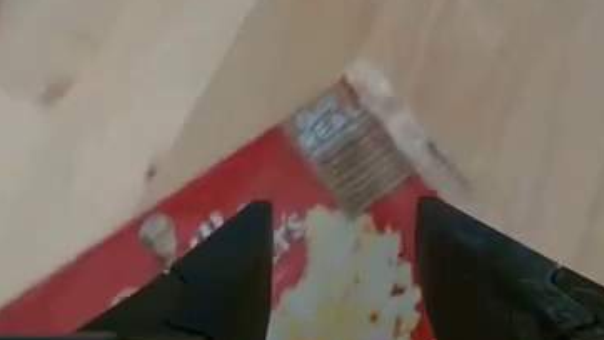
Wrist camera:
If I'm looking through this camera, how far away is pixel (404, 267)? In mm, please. 169 mm
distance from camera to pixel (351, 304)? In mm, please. 165 mm
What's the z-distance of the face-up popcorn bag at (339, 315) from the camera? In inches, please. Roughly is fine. 6 in
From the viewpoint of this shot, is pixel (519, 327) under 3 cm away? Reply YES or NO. NO
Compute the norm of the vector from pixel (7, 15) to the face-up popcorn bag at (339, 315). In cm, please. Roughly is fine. 17 cm
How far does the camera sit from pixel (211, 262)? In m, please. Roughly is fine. 0.08 m
